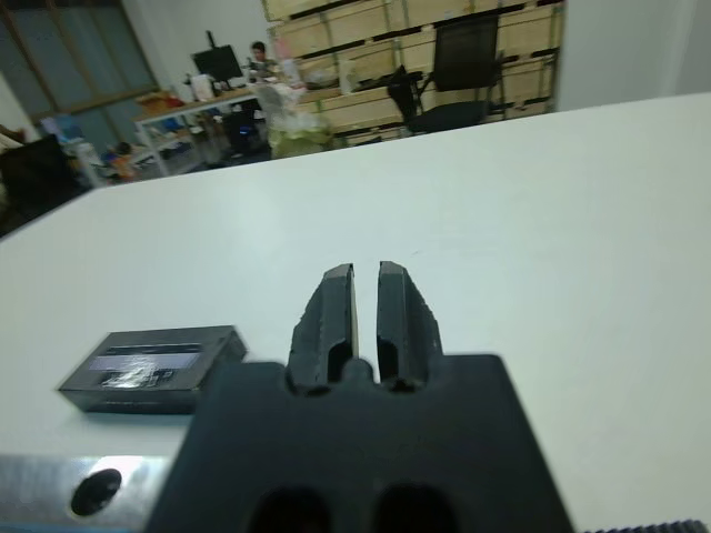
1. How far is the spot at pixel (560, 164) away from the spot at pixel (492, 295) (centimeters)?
Roughly 26 cm.
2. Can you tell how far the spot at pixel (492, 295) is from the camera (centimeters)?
Roughly 25 cm.
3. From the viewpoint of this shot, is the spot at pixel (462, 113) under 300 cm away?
Yes.
